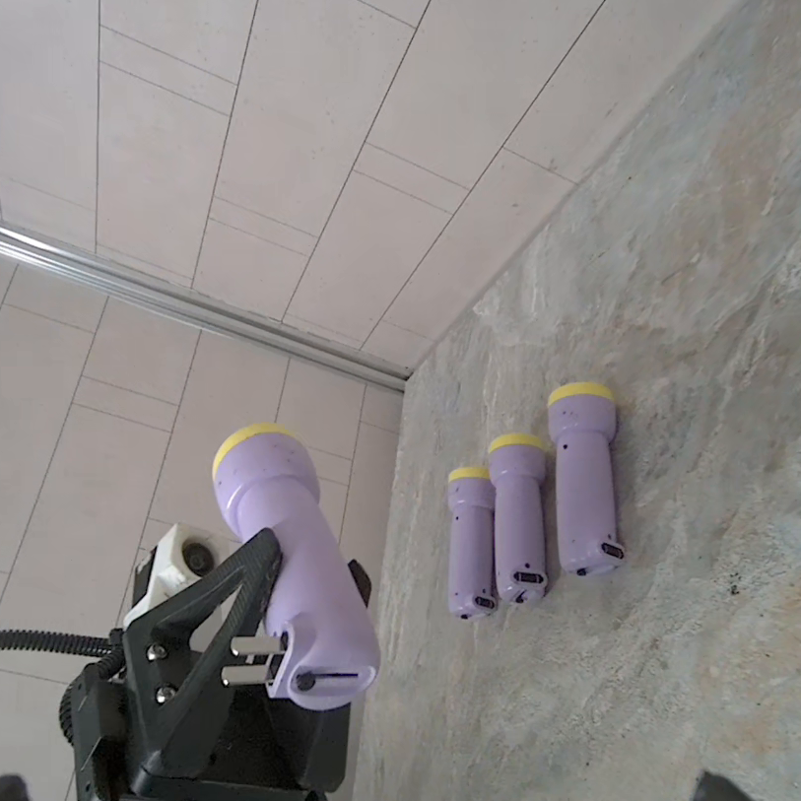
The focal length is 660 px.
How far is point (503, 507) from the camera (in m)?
0.528
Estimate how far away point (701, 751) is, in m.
0.341
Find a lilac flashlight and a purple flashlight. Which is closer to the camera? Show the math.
Lilac flashlight: at (579, 404), depth ≈ 46.9 cm
Purple flashlight: at (264, 466), depth ≈ 30.1 cm
Compare the depths: 30.1 < 46.9
Closer to the camera: purple flashlight
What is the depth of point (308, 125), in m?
0.640
